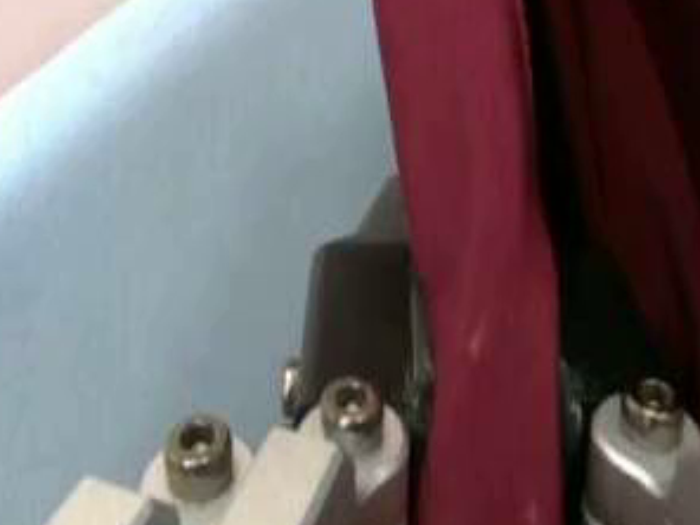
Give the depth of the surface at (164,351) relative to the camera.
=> roughly 596 mm
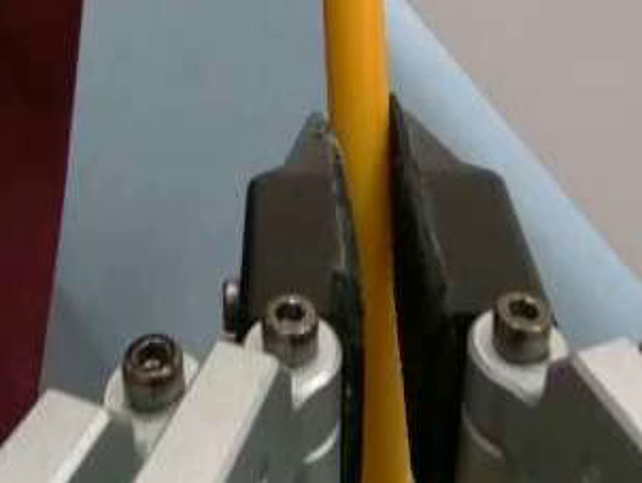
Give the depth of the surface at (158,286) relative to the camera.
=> roughly 665 mm
